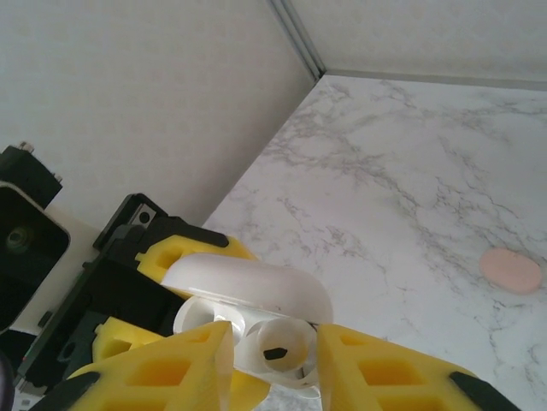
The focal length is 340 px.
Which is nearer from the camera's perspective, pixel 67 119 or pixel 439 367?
pixel 439 367

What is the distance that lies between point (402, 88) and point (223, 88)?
376 millimetres

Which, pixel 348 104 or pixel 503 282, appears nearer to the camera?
pixel 503 282

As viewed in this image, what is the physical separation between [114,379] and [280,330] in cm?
5.1

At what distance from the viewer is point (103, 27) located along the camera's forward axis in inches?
22.28

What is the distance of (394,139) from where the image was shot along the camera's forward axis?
59.0 centimetres

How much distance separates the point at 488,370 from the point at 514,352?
0.033 m

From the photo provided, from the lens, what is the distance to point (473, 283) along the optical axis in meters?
0.402

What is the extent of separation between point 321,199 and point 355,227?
0.317 feet

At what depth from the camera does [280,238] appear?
0.609 metres

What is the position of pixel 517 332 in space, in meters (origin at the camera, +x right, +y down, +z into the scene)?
(0.259, 0.132, 0.355)

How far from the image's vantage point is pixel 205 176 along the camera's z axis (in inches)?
31.12

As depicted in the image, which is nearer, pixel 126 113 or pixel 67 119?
pixel 67 119

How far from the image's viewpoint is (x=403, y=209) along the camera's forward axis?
1.661 feet

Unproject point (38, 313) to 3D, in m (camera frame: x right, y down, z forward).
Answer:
(-0.101, 0.045, 0.143)

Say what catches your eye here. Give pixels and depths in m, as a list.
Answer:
- white earbud [278, 347]: 0.100 m
- case [248, 282]: 0.100 m

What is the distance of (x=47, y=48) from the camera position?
52.7 centimetres

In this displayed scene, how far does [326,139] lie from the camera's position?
2.251 ft
